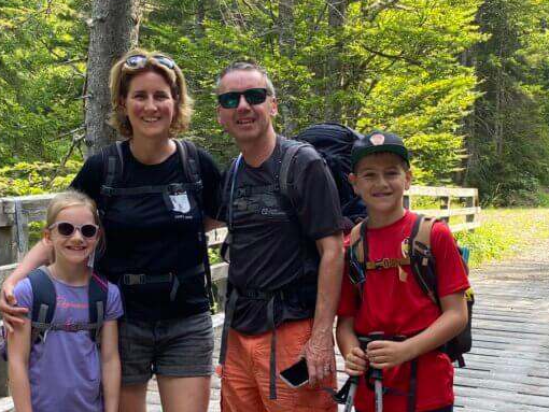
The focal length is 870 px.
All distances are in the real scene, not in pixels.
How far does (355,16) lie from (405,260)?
12177 mm

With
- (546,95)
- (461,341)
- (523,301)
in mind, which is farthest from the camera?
(546,95)

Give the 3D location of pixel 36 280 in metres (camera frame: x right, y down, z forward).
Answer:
(-0.86, 0.27, 3.14)

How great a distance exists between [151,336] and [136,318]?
9cm

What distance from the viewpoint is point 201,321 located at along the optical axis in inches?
133

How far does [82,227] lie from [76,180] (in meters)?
0.27

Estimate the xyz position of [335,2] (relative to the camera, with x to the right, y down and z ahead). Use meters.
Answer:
(0.98, -3.23, 14.23)

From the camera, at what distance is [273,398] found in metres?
3.05

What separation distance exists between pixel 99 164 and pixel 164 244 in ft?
1.28

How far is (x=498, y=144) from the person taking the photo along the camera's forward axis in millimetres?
31487

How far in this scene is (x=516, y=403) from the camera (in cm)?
627

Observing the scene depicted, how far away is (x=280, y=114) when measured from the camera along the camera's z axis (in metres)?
14.2

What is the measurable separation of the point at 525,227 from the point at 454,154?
4402mm

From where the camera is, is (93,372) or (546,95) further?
(546,95)

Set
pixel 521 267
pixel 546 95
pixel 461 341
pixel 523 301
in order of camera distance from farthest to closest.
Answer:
pixel 546 95 → pixel 521 267 → pixel 523 301 → pixel 461 341

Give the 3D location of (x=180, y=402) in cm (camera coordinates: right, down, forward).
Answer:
(-36, 75, 329)

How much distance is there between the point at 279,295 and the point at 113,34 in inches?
110

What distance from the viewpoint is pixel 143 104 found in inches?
124

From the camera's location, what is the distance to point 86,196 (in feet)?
10.6

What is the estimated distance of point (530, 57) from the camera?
1213 inches

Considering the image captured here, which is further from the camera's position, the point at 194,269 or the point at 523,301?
the point at 523,301

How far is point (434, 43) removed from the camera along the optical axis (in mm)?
14390

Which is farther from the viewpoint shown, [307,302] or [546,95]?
[546,95]
